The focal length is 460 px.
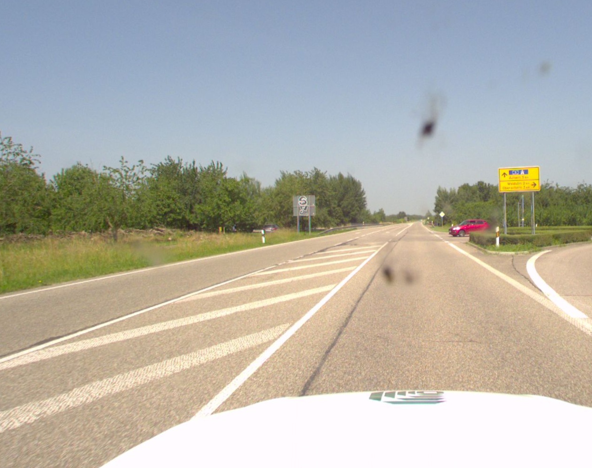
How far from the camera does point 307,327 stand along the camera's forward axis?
6797mm

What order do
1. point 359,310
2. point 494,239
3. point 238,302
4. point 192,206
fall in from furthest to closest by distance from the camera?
point 192,206 → point 494,239 → point 238,302 → point 359,310

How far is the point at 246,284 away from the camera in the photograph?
39.8 ft

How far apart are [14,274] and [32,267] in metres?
1.03

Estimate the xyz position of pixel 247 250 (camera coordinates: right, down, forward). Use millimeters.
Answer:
(-2446, 856, 26913)

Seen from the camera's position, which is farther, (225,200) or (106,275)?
(225,200)

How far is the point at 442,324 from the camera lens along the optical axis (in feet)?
21.1

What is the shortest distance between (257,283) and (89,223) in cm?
2758

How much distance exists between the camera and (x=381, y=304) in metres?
8.21

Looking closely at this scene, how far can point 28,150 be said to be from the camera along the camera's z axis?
36927mm

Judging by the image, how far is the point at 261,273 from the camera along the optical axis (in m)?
14.4

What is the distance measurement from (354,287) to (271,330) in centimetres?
411

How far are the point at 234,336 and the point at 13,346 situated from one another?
2.79 metres

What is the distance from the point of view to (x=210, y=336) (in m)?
6.62

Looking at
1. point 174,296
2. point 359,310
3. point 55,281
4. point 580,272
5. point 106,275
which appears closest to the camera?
point 359,310

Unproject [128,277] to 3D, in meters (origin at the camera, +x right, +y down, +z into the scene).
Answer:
(-4.62, 1.21, 14.78)

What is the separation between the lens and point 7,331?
25.9 ft

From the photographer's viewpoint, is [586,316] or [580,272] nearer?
[586,316]

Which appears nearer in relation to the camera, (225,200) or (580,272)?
(580,272)

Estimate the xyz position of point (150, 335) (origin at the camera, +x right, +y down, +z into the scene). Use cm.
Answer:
(-189, 136, 699)

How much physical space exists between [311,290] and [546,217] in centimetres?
5277

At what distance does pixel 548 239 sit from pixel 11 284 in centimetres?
2065

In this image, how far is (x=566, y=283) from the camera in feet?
31.2
